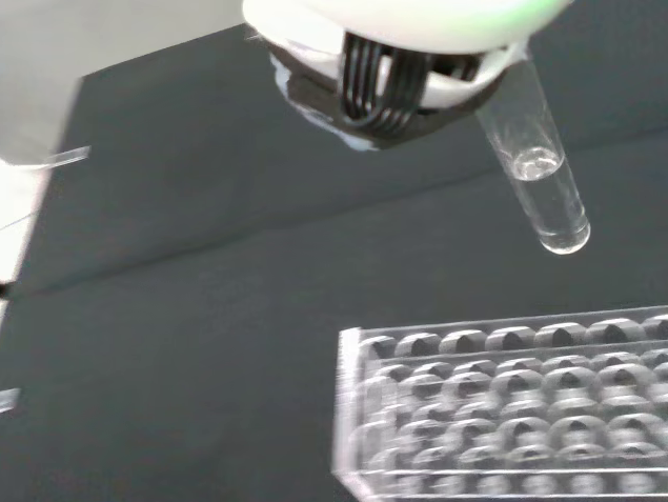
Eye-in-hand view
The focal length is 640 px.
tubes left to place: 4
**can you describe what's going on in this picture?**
a white and black gripper is at the top of the view, with a clear tube partly filled with clear liquid tilted beside it. below it, a clear rack with rows of round holes sits on a dark surface. there's a lighter area beyond the dark surface on the left.

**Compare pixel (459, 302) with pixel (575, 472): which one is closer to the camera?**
pixel (575, 472)

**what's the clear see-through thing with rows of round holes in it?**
a clear test tube rack

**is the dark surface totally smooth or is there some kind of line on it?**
there's a faint crease-like line running across it.

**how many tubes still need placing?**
there are 4 tubes left to place.

